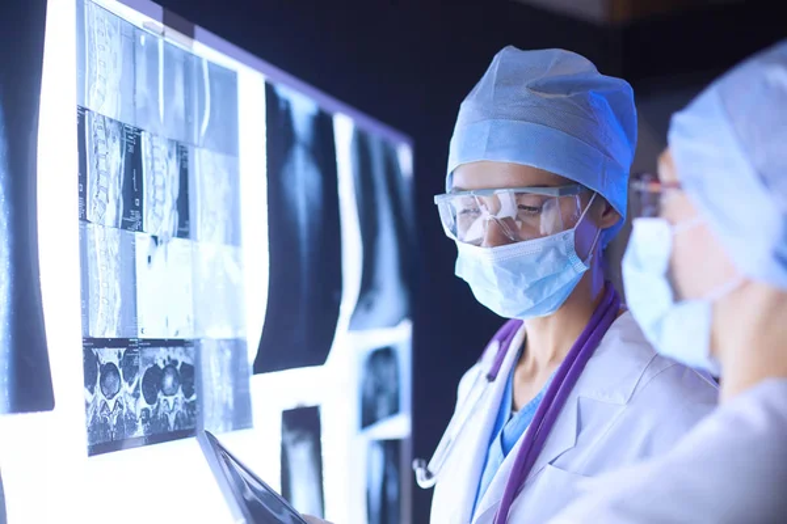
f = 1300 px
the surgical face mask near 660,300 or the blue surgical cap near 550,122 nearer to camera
The surgical face mask

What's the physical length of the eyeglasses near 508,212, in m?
0.171 meters

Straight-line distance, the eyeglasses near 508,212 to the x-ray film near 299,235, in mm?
365 millimeters

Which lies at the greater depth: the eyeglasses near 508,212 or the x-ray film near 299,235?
The x-ray film

